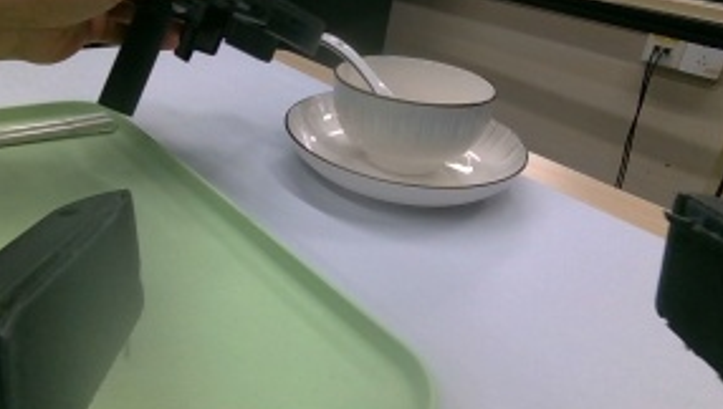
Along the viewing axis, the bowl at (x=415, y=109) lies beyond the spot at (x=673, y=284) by 24.8 cm.
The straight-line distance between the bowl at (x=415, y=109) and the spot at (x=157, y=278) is 17.7 cm.
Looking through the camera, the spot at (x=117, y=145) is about 39.0 cm away.
